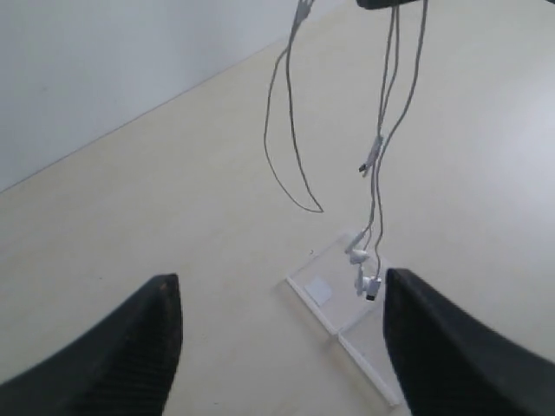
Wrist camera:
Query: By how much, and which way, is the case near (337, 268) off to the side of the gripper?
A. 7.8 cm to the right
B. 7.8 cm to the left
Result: A
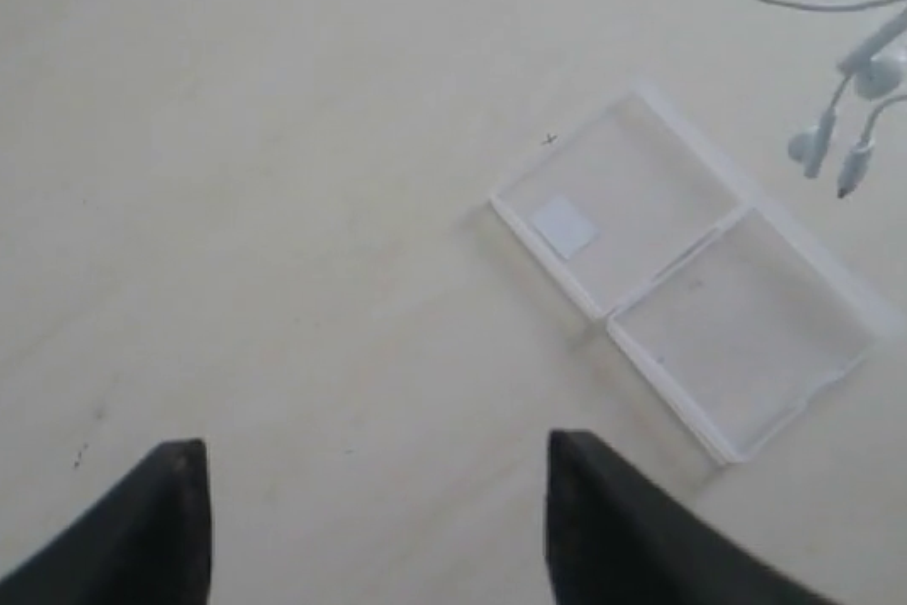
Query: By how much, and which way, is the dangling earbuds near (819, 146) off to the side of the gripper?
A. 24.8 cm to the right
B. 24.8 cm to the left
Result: A
